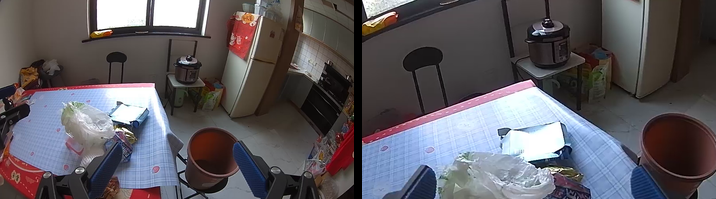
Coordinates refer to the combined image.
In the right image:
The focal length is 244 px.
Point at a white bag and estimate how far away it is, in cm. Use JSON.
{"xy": [495, 186], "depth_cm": 33.8}
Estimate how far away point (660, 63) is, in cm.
178.3
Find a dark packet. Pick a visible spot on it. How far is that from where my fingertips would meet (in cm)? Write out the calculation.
Where the fingertips would meet: pixel (534, 163), depth ≈ 13.1 cm
Dark packet: pixel (535, 140), depth ≈ 57.6 cm
Ahead = object depth - fingertip depth = 57.6 - 13.1 = 44.5 cm
Right of the fingertips ≈ 0.0 cm
Down from the fingertips ≈ 6.1 cm
Total distance = √(ahead² + right² + down²) = √(44.5² + 0.0² + 6.1²) = 44.9 cm
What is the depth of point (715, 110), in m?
1.638
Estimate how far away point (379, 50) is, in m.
1.224
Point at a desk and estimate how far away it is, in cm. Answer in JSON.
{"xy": [384, 163], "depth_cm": 60.9}
